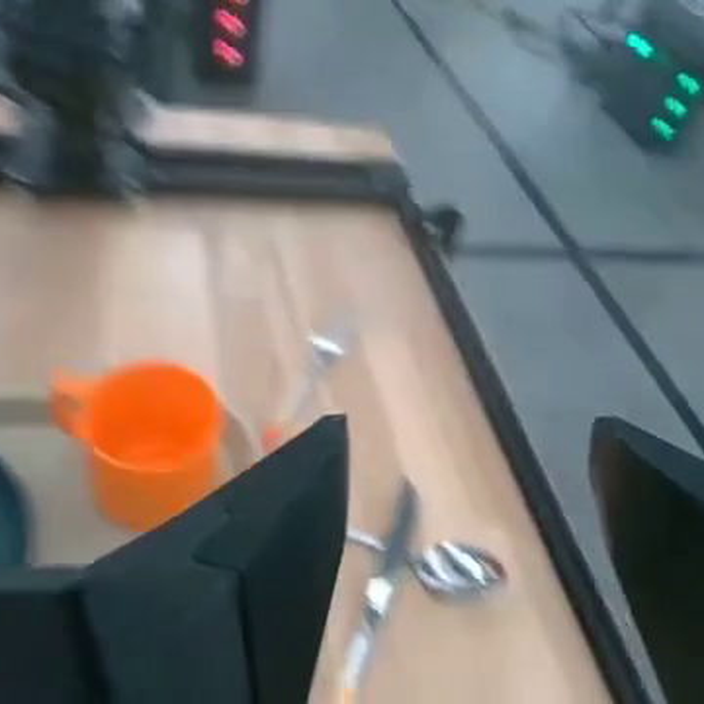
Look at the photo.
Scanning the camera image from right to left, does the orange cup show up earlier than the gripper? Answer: no
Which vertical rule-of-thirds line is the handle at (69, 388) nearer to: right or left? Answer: left
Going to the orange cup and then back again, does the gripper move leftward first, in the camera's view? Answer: yes
